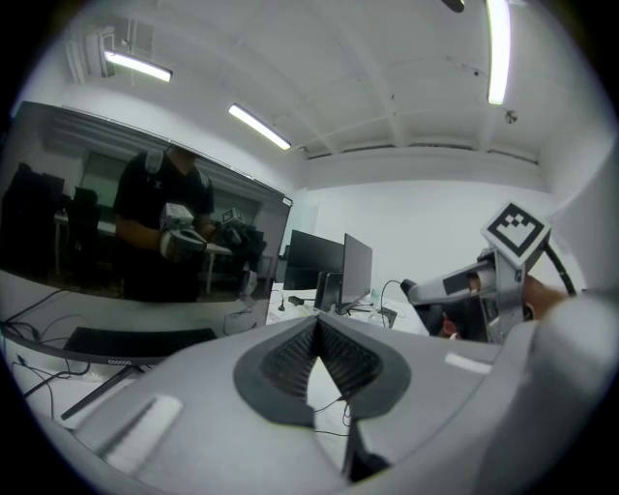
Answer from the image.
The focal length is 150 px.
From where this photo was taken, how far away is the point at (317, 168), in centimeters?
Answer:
About 337.3cm
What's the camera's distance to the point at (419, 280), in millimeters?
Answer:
About 1753mm
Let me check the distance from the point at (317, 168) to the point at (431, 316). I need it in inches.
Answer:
About 149.3in
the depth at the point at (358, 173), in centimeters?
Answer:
About 266.7cm
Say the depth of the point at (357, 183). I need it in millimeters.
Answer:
About 2637mm
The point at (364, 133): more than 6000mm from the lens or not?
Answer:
No
